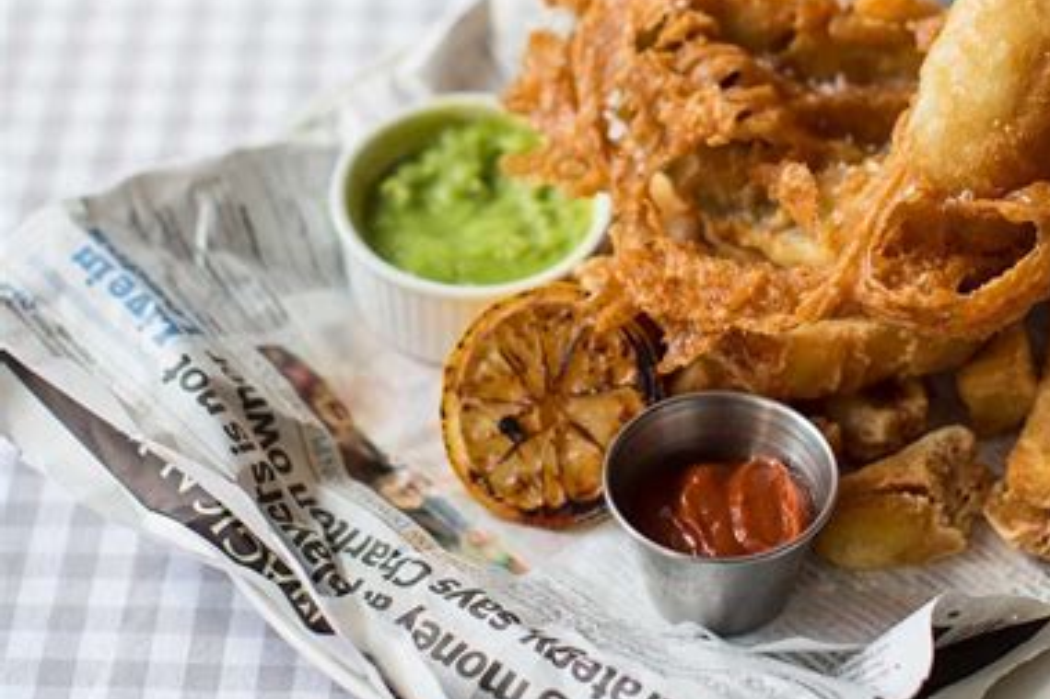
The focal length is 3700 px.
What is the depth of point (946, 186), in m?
0.924
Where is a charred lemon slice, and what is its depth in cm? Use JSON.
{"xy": [542, 404], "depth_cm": 94.6}
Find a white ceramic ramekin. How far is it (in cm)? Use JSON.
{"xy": [404, 291], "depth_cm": 98.3}
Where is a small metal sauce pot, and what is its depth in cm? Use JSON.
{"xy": [719, 440], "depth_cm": 93.9}
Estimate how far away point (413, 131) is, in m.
1.038
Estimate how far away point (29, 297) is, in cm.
96.5
